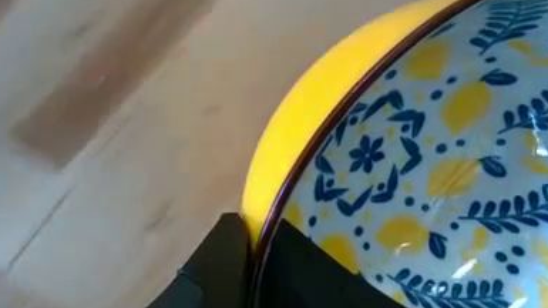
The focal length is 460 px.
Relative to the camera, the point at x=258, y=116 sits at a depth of 6.7 in.
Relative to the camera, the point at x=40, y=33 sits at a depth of 5.3 in.
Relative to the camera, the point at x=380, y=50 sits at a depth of 3.5 in.
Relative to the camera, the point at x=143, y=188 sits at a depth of 6.3 in.
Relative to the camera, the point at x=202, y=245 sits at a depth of 3.3 in.
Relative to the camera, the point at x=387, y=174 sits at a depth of 5.5 in.
